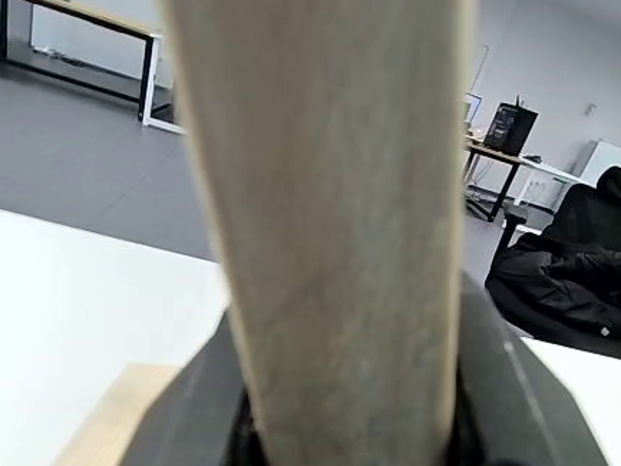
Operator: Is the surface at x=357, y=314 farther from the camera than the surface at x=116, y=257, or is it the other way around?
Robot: The surface at x=116, y=257 is the more distant one.
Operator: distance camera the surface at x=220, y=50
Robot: Close to 0.044m.
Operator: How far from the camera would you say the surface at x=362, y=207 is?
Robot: Roughly 0.048m from the viewpoint.
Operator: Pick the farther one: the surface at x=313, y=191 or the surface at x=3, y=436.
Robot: That's the surface at x=3, y=436.
